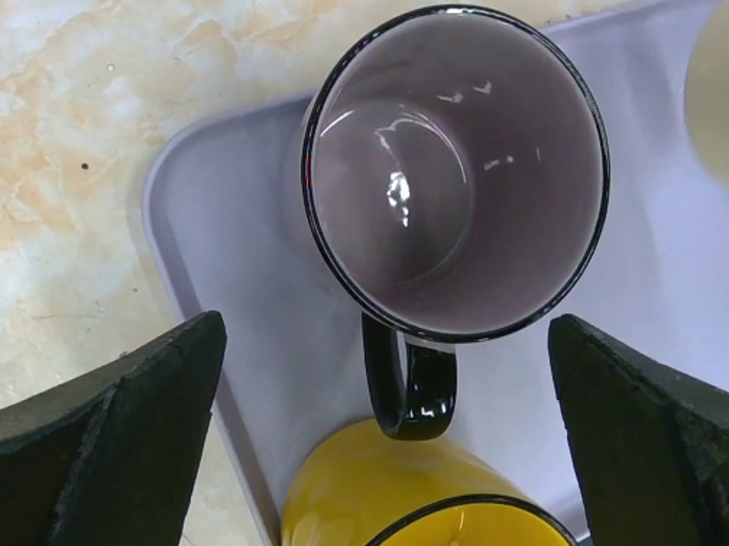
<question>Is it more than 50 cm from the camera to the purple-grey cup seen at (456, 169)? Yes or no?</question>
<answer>No</answer>
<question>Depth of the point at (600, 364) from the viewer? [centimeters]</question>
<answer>11.3 cm</answer>
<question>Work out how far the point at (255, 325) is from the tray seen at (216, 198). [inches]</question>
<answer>2.0 in</answer>
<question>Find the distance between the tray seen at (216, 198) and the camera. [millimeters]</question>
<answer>215 mm</answer>
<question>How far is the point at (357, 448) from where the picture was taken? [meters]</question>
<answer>0.206 m</answer>
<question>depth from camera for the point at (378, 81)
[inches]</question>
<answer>7.7 in</answer>
